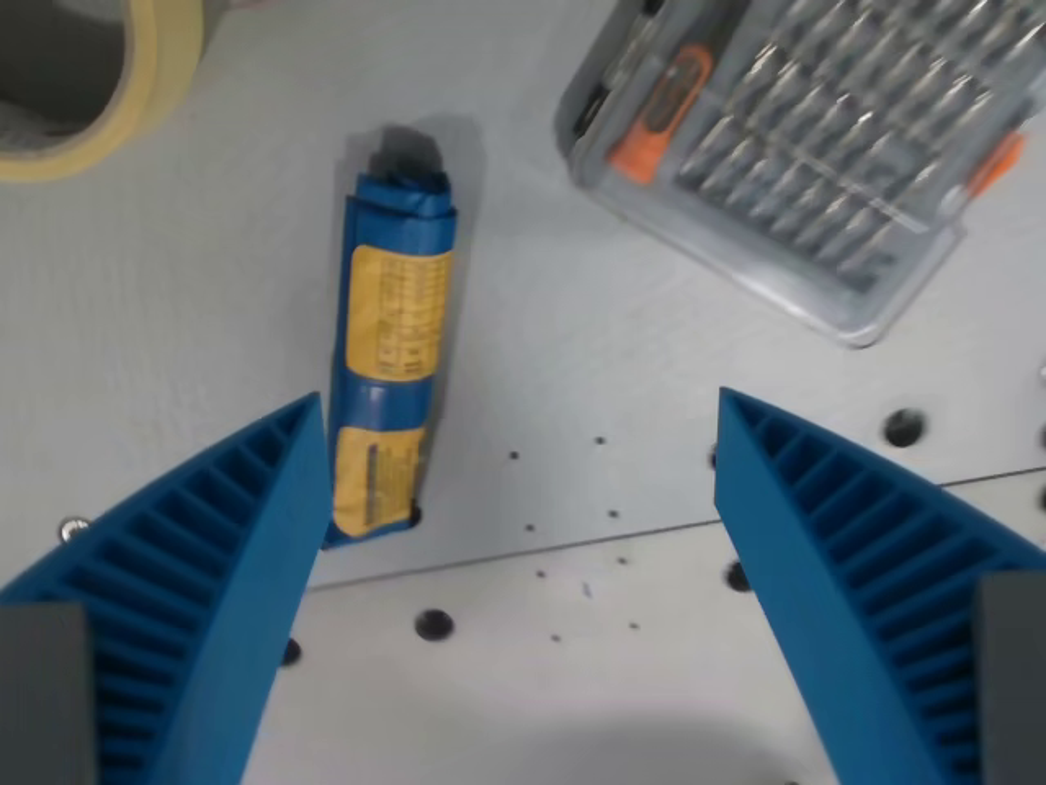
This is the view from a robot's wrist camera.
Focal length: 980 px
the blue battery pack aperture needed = 38 millimetres
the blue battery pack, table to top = 31 millimetres
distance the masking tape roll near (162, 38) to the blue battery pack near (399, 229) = 90 millimetres
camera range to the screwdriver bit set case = 340 millimetres
